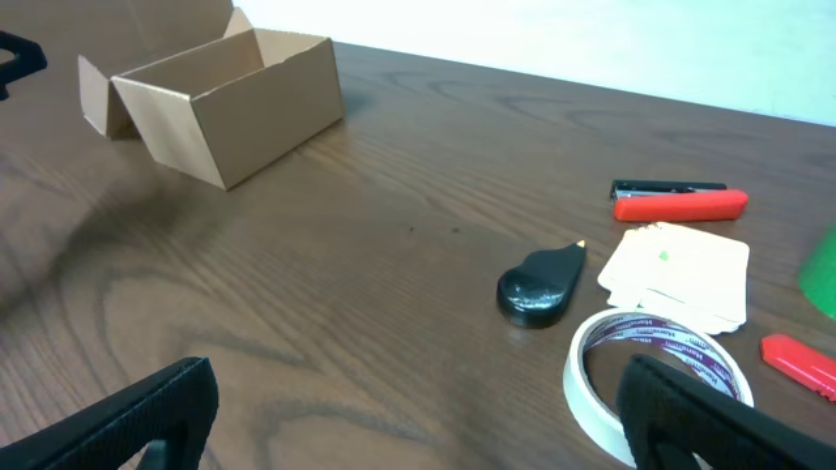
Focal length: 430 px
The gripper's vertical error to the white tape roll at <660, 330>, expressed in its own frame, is 9.2cm down.
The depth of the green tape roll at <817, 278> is 28.5cm.
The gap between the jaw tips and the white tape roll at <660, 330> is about 22.6cm.
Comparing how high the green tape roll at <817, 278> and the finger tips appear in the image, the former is higher.
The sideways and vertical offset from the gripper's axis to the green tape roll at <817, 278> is 27.2cm to the right and 7.5cm down.
